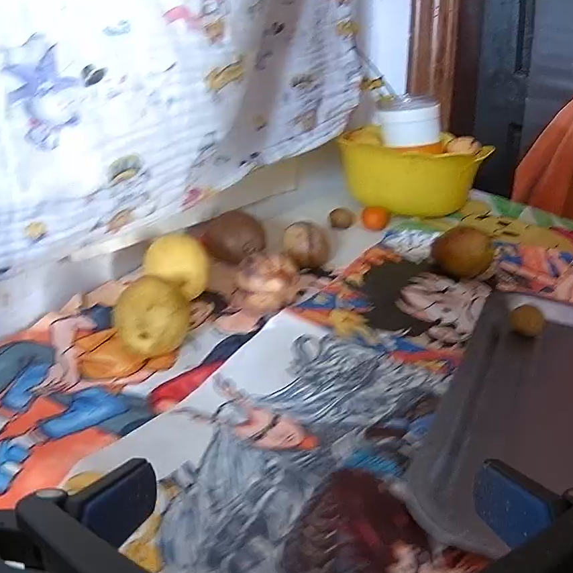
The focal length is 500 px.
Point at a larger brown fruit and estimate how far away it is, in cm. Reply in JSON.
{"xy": [461, 251], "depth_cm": 46.4}
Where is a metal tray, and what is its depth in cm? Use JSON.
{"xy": [565, 414], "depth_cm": 30.1}
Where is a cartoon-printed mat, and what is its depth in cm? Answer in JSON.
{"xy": [243, 414], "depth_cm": 28.7}
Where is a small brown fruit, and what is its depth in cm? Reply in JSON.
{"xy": [525, 320], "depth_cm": 38.5}
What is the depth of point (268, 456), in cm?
25.6
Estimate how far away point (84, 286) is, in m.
0.391
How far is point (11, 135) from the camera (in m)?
0.237
